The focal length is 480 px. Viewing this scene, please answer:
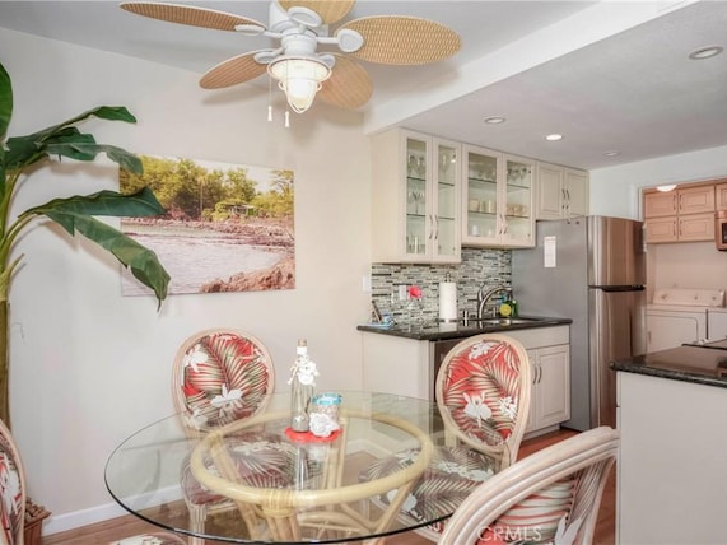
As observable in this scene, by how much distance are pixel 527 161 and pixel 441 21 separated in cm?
215

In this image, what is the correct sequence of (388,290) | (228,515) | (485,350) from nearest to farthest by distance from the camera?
1. (228,515)
2. (485,350)
3. (388,290)

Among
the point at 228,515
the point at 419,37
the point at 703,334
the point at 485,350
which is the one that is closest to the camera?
the point at 228,515

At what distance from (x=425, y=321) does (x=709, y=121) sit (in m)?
2.35

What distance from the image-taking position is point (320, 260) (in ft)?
10.7

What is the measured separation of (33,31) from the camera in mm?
2298

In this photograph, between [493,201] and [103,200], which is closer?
[103,200]

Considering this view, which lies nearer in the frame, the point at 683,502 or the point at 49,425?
the point at 683,502

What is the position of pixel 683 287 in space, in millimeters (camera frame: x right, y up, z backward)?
(3914, -180, -5826)

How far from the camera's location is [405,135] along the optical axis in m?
3.33

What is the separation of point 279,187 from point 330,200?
0.41 m

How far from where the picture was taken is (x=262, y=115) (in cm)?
303

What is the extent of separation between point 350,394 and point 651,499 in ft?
4.27

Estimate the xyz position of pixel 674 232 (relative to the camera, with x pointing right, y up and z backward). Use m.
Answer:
(3.73, 0.48, -5.71)

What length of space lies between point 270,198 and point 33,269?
4.25ft

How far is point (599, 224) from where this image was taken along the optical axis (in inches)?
148

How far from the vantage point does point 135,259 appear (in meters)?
2.01

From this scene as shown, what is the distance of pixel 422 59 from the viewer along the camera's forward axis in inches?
70.4

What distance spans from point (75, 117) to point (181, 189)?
2.01ft

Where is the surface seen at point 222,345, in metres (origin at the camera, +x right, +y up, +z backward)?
(-0.65, -0.34, -2.22)

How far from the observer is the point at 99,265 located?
2480 millimetres

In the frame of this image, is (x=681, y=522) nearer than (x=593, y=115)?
Yes

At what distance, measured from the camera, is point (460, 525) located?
0.74 m
